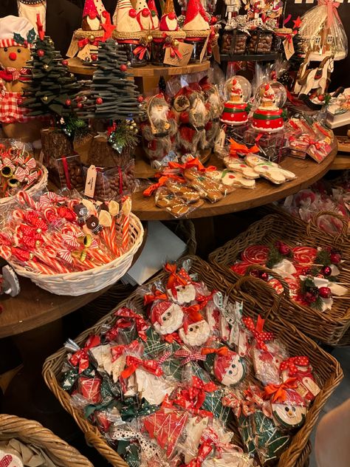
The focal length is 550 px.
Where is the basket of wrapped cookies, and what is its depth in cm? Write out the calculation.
Pixel: (196, 376)
Opposite edges: (45, 369), (340, 380)
Span in pixels = √((340 - 45)² + (380 - 369)²) = 295 px
True span ≈ 60.0 cm
Depth = focal length × true span / span in pixels = 550 × 60.0 / 295 = 111.9 cm
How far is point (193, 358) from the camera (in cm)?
115.8
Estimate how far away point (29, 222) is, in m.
1.032
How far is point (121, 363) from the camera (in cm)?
110.4
